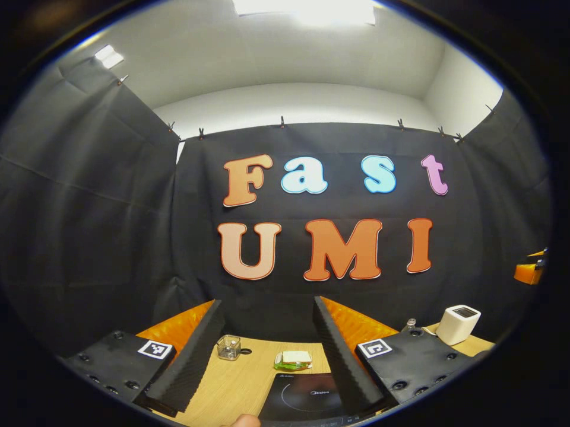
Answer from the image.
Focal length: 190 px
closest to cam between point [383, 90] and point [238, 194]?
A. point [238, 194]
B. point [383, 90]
A
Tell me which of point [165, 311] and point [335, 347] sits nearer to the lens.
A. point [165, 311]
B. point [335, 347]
B
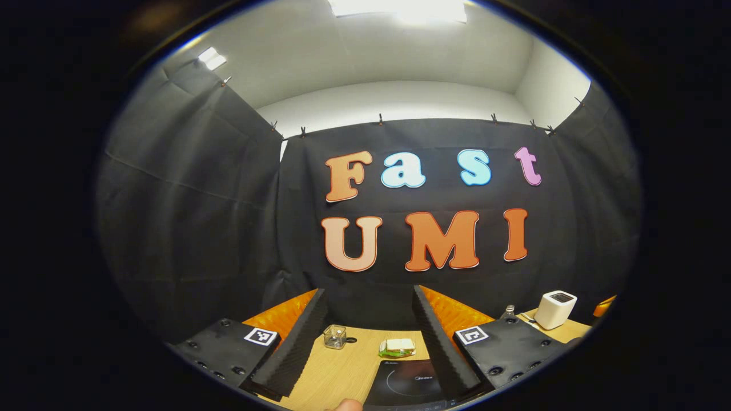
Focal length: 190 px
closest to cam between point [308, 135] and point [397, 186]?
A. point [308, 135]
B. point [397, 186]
B
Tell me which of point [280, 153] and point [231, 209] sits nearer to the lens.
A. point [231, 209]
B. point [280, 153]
A
